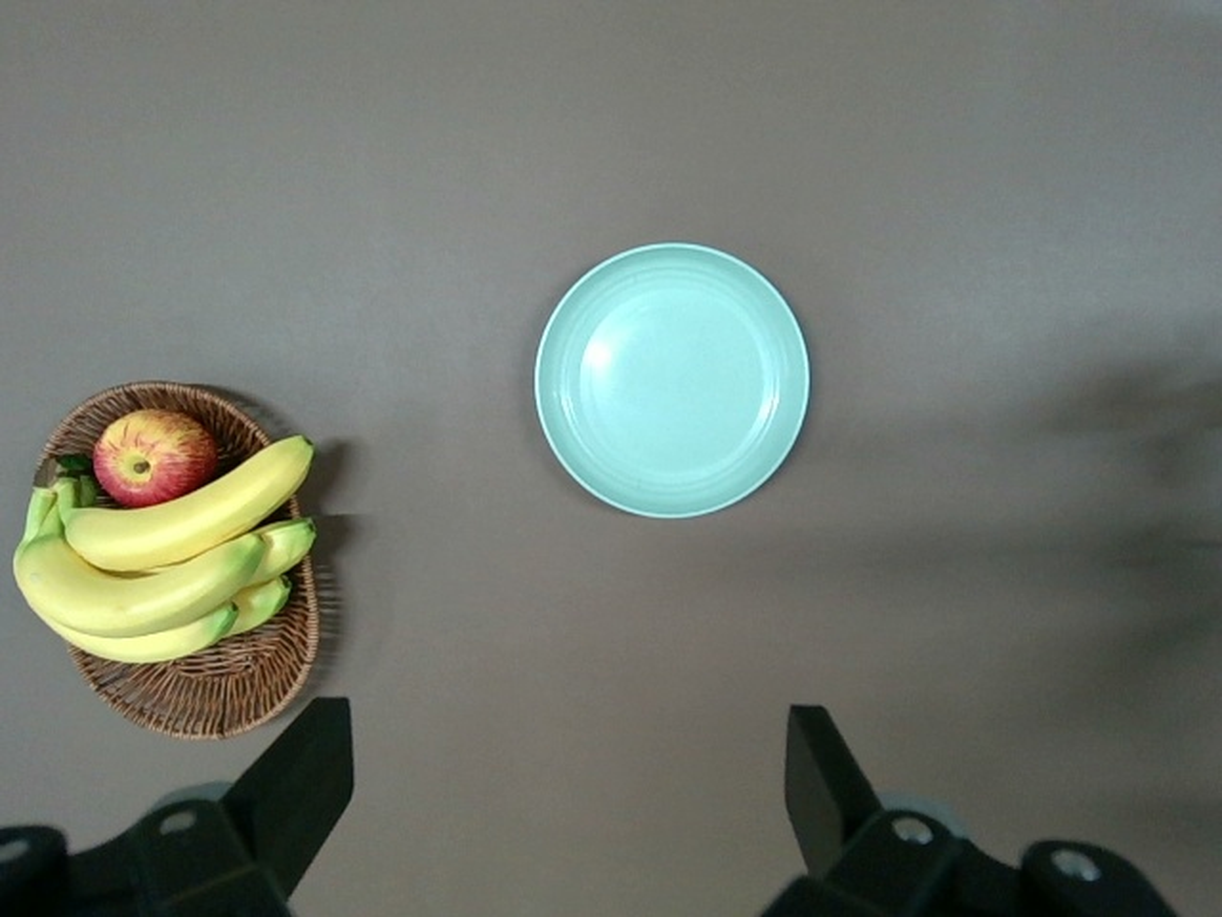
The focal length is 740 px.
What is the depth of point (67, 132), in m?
0.551
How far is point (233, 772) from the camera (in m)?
0.615
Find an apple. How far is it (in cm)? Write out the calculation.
Position in the image: (155, 457)
Edges: (135, 410), (173, 500)
Span in pixels = sqrt((173 - 135)^2 + (500 - 410)^2) = 98 px
Real span: about 6.7 cm
Distance from the camera = focal length * real span / span in pixels = 740 * 6.7 / 98 = 50.6 cm
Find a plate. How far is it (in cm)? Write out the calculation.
Position in the image: (669, 379)
Edges: (535, 381), (810, 381)
Span in pixels = 810 - 535 = 275 px
Real span: about 20.0 cm
Distance from the camera = focal length * real span / span in pixels = 740 * 20.0 / 275 = 53.8 cm
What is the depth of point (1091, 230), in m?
0.540
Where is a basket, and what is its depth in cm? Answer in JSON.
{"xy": [220, 677], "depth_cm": 59.4}
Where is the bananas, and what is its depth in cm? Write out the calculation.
Position in the image: (163, 554)
Edges: (19, 586), (316, 533)
Span in pixels = sqrt((316 - 19)^2 + (586 - 533)^2) = 302 px
Real span: about 19.8 cm
Distance from the camera = focal length * real span / span in pixels = 740 * 19.8 / 302 = 48.5 cm
